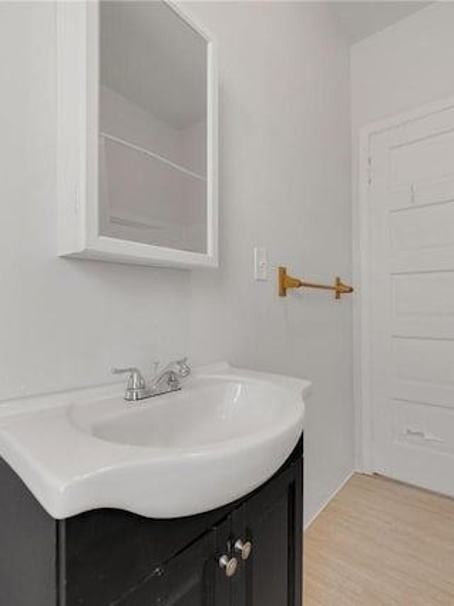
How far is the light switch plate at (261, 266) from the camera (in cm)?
130.2
